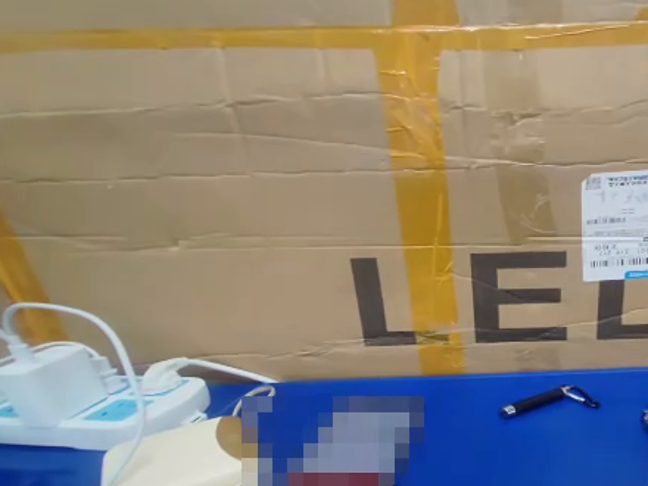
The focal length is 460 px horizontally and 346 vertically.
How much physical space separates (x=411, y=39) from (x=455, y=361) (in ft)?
1.224

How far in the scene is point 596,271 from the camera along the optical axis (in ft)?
1.236

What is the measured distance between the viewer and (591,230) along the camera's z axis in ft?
1.213

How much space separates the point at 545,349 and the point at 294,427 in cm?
24.6

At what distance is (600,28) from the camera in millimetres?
340

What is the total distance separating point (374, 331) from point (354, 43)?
32.5 centimetres

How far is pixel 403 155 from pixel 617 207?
0.194m

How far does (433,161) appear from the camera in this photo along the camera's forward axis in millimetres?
396

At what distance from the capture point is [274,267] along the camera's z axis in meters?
0.473

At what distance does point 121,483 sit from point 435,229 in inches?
12.50

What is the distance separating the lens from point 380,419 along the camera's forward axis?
370mm

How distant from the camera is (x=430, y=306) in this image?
43.8cm

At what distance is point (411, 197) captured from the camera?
16.19 inches

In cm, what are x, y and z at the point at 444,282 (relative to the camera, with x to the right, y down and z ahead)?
(11.1, 4.8, 42.7)

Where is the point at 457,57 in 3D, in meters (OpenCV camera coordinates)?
(0.105, -0.191, 0.375)

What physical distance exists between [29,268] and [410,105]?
395 millimetres

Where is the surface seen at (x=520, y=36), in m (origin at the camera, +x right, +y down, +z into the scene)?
(0.151, -0.213, 0.359)

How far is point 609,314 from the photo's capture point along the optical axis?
1.262ft
